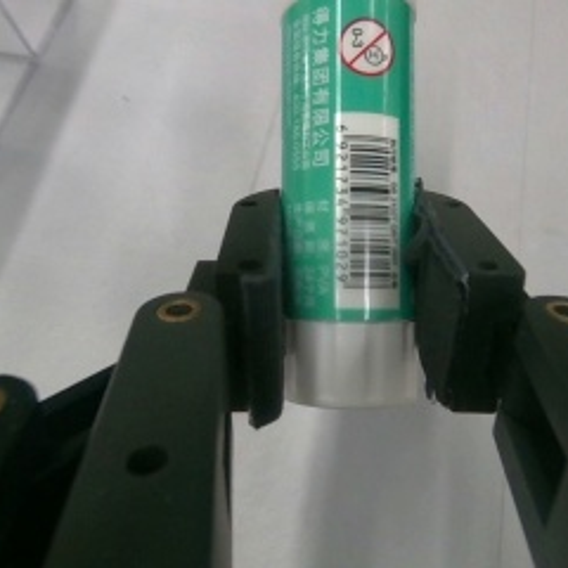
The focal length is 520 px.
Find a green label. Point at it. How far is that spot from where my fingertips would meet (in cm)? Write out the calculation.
Where the fingertips would meet: pixel (332, 261), depth ≈ 10.8 cm
Green label: pixel (346, 39), depth ≈ 8.6 cm
Ahead = object depth - fingertip depth = 8.6 - 10.8 = -2.2 cm
Right of the fingertips ≈ 0.1 cm
Down from the fingertips ≈ -3.6 cm
Distance = √(ahead² + right² + down²) = √((-2.2)² + 0.1² + (-3.6)²) = 4.2 cm
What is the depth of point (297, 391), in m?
0.094
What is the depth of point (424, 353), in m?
0.089
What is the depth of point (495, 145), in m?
0.183
